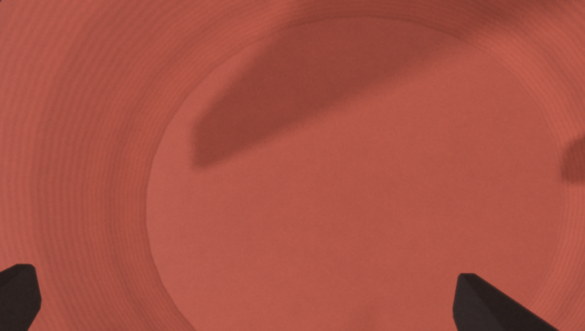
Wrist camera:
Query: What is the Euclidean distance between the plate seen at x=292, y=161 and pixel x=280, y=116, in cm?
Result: 1.3 cm
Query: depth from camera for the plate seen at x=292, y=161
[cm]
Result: 13.5 cm
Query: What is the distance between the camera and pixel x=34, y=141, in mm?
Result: 125 mm
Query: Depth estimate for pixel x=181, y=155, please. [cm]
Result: 13.5 cm
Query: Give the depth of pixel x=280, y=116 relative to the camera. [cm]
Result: 13.1 cm
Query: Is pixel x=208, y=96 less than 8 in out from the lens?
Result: Yes
